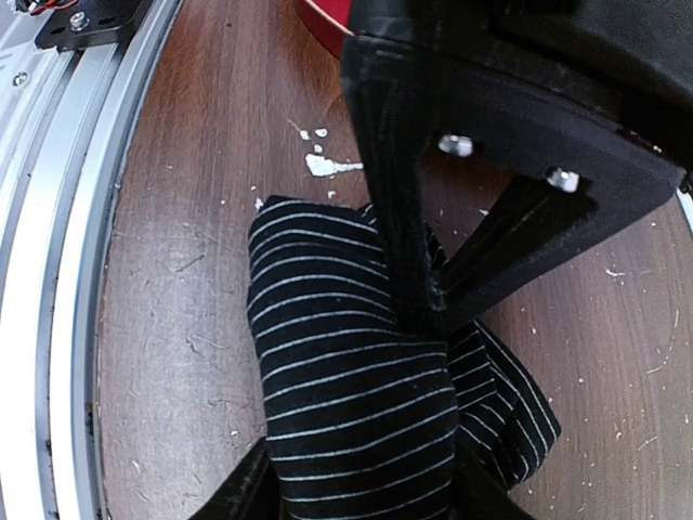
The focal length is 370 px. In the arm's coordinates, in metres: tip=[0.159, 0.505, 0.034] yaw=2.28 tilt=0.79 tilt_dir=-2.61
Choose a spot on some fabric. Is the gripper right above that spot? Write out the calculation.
Fabric: at (369, 401)
Spot straight below the gripper: (356, 455)
Offset right in the image ~ -0.001 m
Offset up in the image ~ 0.016 m
Image right, in the arm's axes = (cos(yaw), sin(yaw)) = (cos(2.28), sin(2.28)) = (-0.651, 0.759)
Image up, in the arm's axes = (-sin(yaw), cos(yaw)) = (-0.759, -0.651)
Move = offset right * image right + offset up * image up = -0.001 * (-0.651, 0.759) + 0.016 * (-0.759, -0.651) = (-0.011, -0.011) m
Goal = tip + move = (0.159, 0.505) + (-0.011, -0.011) = (0.148, 0.494) m
Distance to move = sqrt((-0.011)**2 + (-0.011)**2) = 0.016 m
Lined up (within 0.02 m)? 0.016 < 0.02, so yes
